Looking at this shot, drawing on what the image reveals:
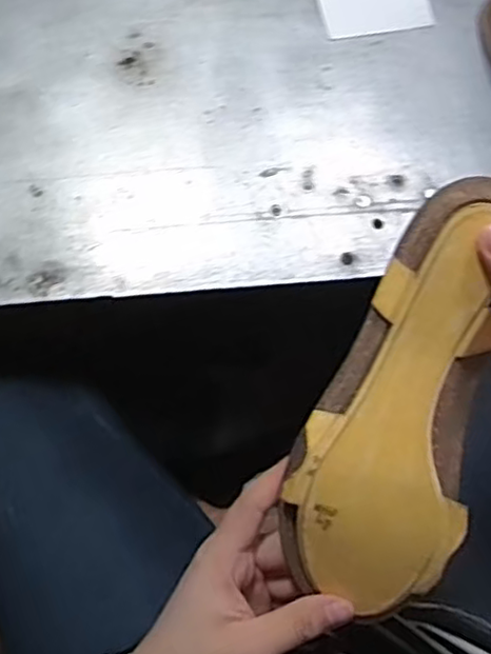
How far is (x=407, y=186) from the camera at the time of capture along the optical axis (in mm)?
587

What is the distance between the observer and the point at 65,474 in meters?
0.570

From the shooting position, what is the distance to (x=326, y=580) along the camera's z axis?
1.244 feet

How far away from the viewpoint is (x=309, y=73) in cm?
60.1

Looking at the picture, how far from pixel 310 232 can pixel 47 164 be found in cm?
23.4

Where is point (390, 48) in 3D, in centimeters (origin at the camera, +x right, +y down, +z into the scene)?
(13.5, -25.8, 61.1)

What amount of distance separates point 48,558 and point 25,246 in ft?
0.820

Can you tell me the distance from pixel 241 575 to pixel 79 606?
20.5cm

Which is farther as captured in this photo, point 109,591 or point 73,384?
point 73,384

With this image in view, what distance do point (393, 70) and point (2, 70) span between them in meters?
0.359

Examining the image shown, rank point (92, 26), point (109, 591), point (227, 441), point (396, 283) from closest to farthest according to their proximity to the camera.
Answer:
point (396, 283)
point (109, 591)
point (92, 26)
point (227, 441)

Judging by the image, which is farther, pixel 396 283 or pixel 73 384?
pixel 73 384

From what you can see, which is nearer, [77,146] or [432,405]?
[432,405]

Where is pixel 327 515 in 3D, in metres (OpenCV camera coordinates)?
(0.040, 0.094, 0.360)

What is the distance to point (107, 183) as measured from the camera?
0.562 meters

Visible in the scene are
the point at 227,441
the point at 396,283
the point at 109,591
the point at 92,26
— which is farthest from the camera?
the point at 227,441

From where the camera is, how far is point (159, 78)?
0.587 meters

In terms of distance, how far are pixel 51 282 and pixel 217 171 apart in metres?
0.171

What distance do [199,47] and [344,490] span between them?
1.390ft

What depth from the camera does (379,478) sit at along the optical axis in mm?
356

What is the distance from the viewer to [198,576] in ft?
1.240

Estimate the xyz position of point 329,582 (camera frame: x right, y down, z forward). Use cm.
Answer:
(4.3, 13.3, 38.0)

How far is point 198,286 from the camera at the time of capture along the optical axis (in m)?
0.546
